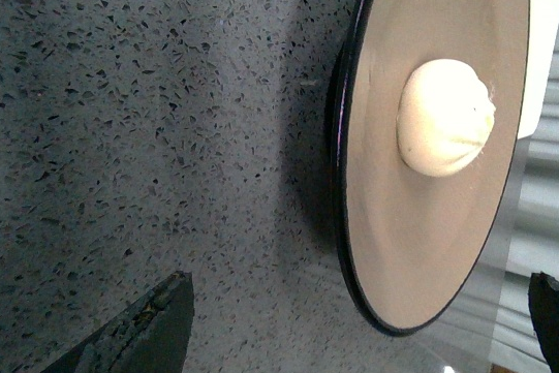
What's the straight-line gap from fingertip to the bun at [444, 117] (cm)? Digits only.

11.3

